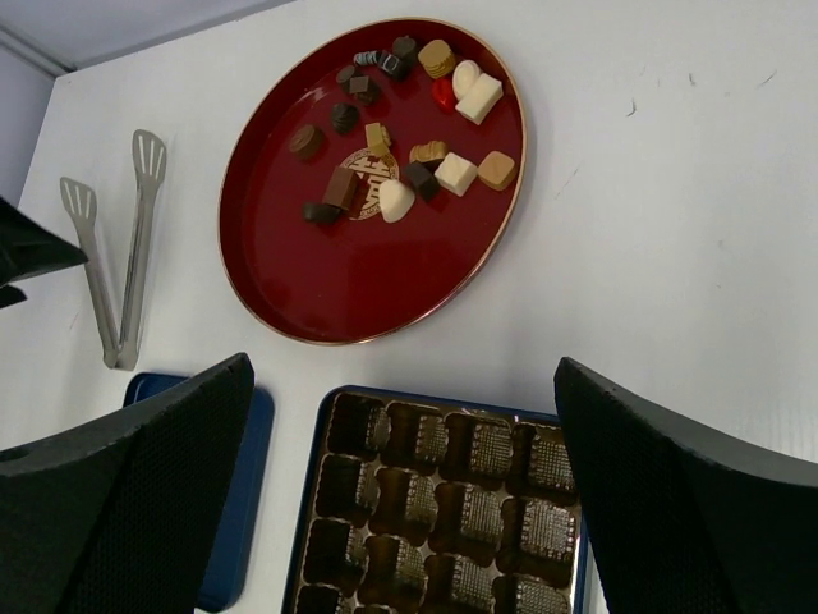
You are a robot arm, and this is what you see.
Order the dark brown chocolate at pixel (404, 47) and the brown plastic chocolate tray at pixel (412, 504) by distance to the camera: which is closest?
the brown plastic chocolate tray

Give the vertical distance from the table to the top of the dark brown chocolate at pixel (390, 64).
around 2.5 cm

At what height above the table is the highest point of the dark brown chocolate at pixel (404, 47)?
around 2.1 cm

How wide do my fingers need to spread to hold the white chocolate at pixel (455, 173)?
around 3.0 cm

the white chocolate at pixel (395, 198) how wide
around 2.9 cm

